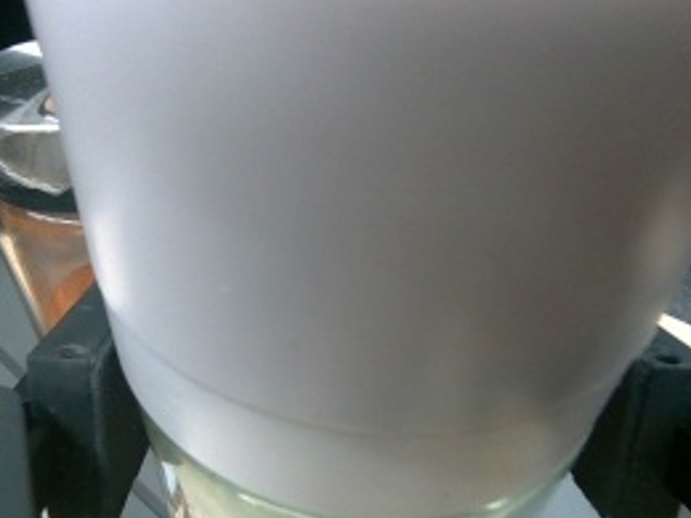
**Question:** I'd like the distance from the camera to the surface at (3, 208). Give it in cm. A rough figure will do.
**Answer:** Roughly 12 centimetres

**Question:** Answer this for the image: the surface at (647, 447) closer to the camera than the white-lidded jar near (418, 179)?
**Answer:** No

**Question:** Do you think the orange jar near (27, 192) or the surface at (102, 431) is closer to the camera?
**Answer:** The surface at (102, 431)

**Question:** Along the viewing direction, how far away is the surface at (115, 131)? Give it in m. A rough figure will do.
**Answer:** Roughly 0.05 metres

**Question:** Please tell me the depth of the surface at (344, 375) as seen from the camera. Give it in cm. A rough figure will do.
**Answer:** Roughly 5 centimetres

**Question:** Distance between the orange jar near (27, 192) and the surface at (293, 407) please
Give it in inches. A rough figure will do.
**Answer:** Roughly 3 inches

